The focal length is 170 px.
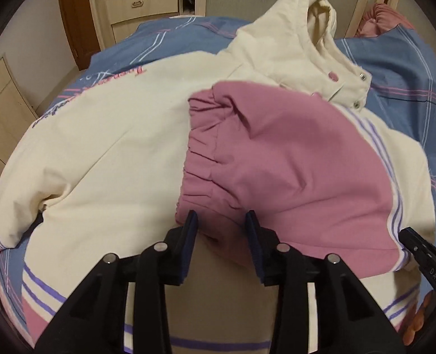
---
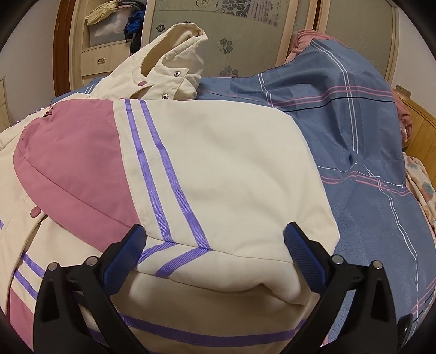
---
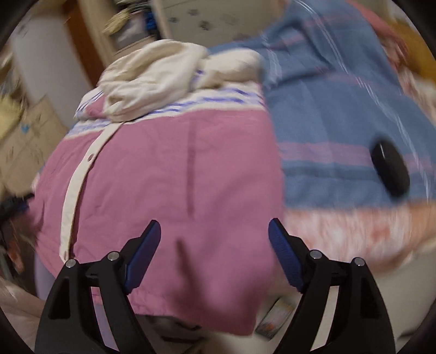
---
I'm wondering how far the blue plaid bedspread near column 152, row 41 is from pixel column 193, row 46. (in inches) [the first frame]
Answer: About 4.9 inches
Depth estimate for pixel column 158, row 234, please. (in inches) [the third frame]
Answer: About 4.2 inches
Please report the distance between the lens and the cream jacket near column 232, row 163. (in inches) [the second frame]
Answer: About 5.5 inches
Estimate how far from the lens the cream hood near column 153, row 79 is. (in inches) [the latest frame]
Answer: About 10.4 inches
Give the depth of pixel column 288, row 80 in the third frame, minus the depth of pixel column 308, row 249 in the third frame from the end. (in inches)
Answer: 6.7 inches
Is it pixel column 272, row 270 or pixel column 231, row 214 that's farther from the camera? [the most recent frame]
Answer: Pixel column 231, row 214
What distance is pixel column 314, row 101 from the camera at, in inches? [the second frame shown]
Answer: About 16.2 inches
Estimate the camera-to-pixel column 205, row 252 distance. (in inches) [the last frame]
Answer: About 4.8 inches
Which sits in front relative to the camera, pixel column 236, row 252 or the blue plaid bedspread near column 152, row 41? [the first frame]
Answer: Pixel column 236, row 252
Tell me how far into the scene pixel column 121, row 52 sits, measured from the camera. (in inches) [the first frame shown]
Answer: About 10.9 inches
